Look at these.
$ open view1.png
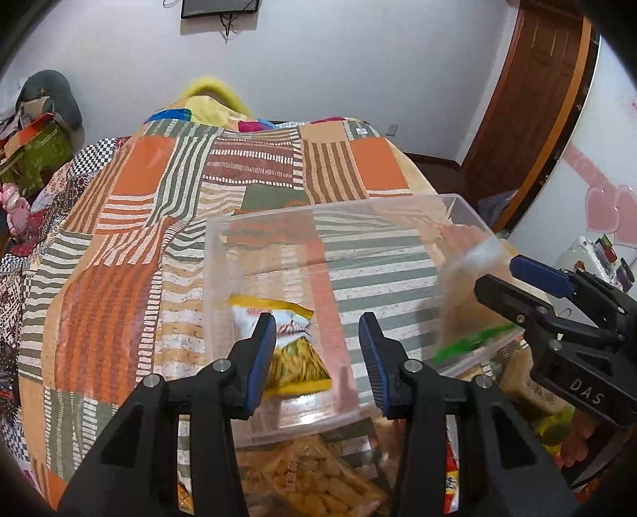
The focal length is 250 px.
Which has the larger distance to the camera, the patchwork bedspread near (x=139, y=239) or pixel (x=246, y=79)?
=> Looks like pixel (x=246, y=79).
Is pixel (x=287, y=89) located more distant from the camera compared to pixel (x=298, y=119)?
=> no
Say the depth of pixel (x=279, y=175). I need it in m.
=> The camera is 0.461 metres from pixel (x=279, y=175).
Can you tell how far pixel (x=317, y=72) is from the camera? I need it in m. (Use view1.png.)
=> 1.139 metres.
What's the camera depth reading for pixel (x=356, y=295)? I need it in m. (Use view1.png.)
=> About 0.227 metres.
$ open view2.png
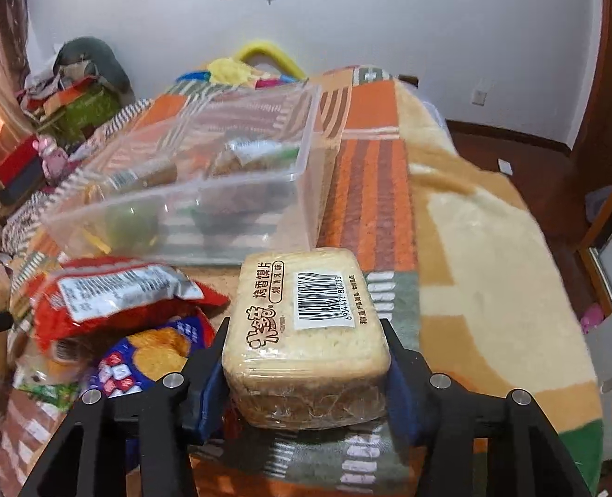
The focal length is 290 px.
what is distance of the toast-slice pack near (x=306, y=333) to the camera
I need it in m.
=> Estimated at 0.095 metres.
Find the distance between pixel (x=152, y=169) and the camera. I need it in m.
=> 0.263 metres.
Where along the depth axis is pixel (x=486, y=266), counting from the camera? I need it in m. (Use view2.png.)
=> It's about 0.162 metres away.
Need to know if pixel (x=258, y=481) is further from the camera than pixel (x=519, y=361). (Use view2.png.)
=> no
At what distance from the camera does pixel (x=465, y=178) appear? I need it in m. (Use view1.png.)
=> Somewhere near 1.876 metres.
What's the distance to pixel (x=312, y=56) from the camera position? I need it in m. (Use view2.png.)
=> Around 1.290 metres.
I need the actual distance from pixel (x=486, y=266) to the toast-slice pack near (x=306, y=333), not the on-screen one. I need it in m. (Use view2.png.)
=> Around 0.137 metres.
